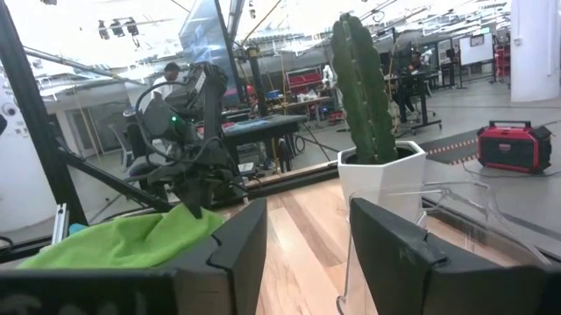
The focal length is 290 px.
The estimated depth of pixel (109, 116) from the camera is 402 cm.
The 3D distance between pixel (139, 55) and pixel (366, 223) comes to 470 cm.
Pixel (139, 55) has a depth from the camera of 404 cm.
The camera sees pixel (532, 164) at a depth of 253 cm.
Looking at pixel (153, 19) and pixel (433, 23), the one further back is pixel (433, 23).
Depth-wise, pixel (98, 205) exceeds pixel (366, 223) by 284 cm.
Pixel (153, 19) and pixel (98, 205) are 268 cm apart.
